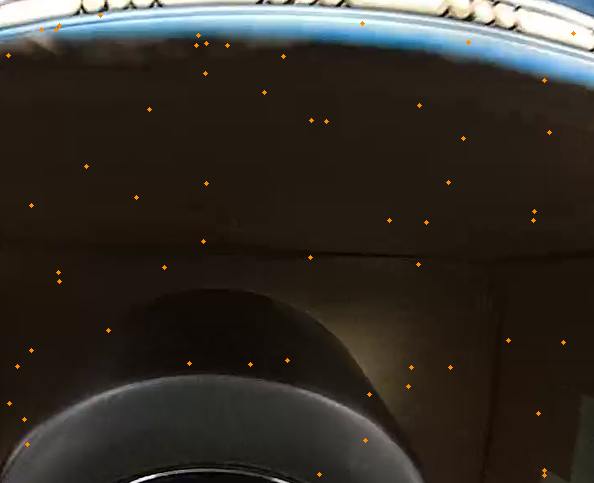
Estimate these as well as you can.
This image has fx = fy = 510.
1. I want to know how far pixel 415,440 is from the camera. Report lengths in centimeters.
Approx. 12.6 cm.
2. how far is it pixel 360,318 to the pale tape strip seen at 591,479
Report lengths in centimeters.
Approx. 6.8 cm.
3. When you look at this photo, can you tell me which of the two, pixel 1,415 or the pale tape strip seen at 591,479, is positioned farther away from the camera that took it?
Pixel 1,415.
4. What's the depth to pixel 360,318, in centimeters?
Approx. 12.6 cm.
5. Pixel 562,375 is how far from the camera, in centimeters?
Approx. 10.1 cm.
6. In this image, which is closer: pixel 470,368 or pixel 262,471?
Pixel 262,471.
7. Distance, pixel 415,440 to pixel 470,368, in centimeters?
Approx. 2.4 cm.
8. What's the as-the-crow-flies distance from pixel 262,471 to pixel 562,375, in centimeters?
Approx. 7.6 cm.
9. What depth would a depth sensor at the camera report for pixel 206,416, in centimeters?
Approx. 6.1 cm.
